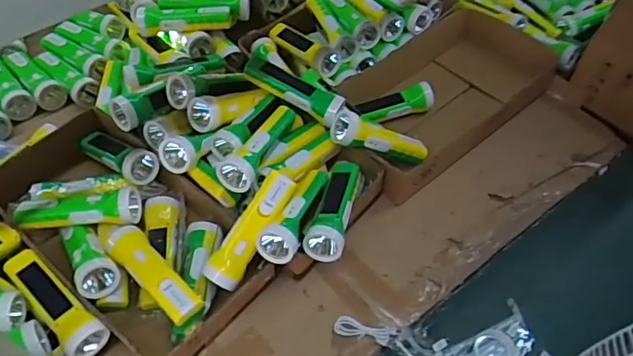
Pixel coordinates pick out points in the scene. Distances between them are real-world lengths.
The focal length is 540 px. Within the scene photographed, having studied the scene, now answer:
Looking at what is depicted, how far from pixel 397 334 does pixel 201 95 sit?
0.478 m

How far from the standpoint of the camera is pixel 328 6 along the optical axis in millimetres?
1157

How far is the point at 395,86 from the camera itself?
3.767ft

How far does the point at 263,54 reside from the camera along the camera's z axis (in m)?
1.091

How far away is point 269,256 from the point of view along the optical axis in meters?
0.725

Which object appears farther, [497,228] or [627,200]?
[627,200]

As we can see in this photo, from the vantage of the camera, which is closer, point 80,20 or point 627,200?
point 627,200

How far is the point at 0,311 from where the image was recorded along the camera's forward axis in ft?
2.238

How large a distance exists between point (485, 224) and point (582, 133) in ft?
1.010

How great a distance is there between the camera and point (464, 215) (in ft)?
3.053

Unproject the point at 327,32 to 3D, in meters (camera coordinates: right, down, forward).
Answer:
(0.022, -0.291, 1.077)

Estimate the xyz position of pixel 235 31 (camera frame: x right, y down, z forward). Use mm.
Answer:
(-178, -322, 1186)

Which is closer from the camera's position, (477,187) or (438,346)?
(438,346)

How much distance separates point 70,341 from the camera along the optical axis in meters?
0.668

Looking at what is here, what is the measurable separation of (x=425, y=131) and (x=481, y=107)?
4.38 inches

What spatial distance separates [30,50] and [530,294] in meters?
1.108

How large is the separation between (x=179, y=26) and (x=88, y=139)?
11.08 inches

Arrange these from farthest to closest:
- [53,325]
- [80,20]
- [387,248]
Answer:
1. [80,20]
2. [387,248]
3. [53,325]

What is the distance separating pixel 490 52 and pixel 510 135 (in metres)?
0.184

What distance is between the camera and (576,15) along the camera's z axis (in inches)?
47.91

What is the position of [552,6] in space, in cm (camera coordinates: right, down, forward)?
(54.8, -39.7, 124.9)

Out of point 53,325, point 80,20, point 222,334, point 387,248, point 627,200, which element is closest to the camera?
point 53,325

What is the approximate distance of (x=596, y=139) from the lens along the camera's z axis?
1036mm
